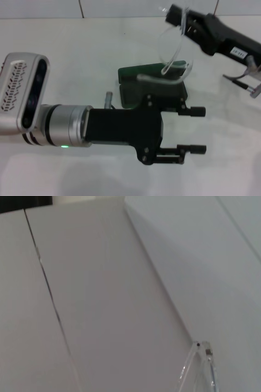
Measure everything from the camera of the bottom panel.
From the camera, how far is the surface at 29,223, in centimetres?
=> 92.1 centimetres
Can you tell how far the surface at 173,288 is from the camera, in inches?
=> 32.9 inches
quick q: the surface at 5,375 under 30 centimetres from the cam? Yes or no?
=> no
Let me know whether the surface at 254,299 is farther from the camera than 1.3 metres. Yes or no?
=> no
